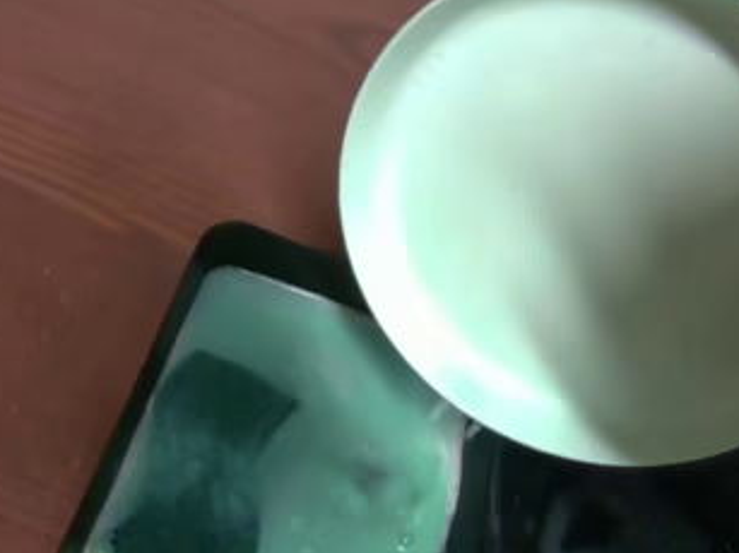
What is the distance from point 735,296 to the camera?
0.834 ft

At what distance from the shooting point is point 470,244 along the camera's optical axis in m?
0.287

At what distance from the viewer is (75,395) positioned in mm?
406

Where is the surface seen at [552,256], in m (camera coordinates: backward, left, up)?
(-0.280, -0.066, 0.007)

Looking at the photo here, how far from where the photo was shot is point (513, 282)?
0.947 ft

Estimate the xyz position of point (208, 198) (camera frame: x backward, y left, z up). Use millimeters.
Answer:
(-496, 99, 48)

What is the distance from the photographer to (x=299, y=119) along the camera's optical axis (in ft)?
1.829

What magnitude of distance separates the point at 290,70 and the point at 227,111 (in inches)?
2.64

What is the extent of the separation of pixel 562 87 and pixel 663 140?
3.6 cm

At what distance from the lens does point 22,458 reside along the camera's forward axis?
380 mm

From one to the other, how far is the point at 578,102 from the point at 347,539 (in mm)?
254

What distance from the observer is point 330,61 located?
0.600 m

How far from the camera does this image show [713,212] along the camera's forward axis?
24.8cm

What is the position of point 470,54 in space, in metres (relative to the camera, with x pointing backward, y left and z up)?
(-0.259, -0.033, 0.072)

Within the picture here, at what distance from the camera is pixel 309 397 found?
1.431 ft

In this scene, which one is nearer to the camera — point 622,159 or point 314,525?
point 622,159

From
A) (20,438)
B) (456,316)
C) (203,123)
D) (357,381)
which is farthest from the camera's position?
(203,123)

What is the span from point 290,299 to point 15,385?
0.153 metres

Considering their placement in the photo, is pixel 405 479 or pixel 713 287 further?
pixel 405 479

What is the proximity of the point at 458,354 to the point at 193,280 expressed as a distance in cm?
20.5

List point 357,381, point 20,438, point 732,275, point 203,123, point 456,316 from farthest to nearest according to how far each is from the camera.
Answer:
1. point 203,123
2. point 357,381
3. point 20,438
4. point 456,316
5. point 732,275

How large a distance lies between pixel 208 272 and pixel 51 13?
22.3cm

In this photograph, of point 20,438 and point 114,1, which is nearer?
point 20,438
